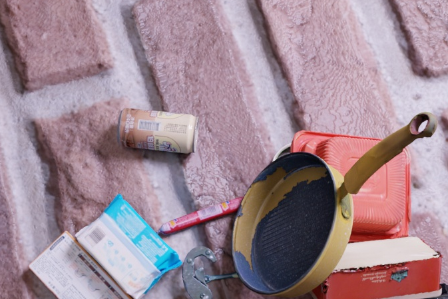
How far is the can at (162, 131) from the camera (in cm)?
91.1
